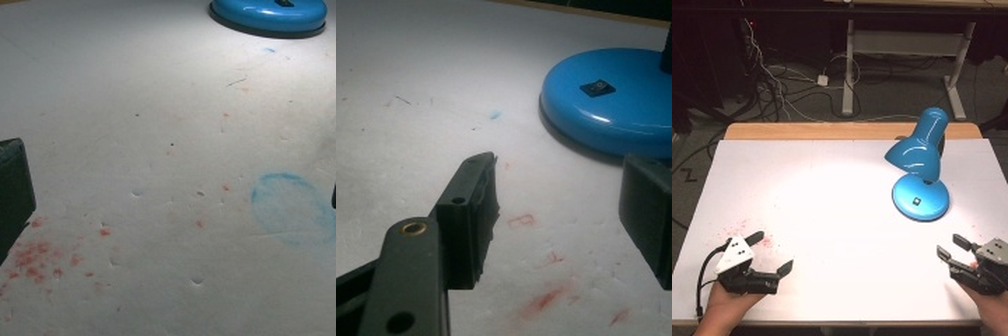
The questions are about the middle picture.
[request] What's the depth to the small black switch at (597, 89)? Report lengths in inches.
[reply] It's 8.2 inches away.
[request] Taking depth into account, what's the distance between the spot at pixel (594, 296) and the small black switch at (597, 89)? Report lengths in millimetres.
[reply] It comes to 140 millimetres.
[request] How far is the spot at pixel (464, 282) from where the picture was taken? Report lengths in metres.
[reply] That's 0.076 metres.
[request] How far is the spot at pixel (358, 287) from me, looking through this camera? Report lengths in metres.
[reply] Approximately 0.066 metres.
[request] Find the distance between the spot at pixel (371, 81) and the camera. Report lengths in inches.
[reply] It's about 12.0 inches away.
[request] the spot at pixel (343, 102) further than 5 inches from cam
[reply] yes
